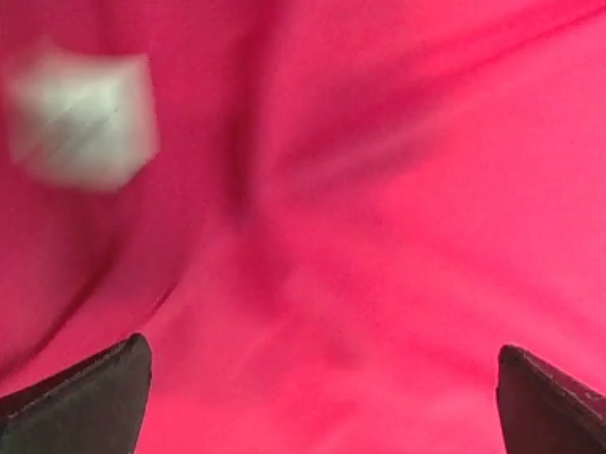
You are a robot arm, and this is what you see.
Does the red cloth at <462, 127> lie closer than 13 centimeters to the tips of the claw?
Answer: yes
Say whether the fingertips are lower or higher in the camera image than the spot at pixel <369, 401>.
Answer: higher
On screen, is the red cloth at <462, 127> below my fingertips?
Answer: no
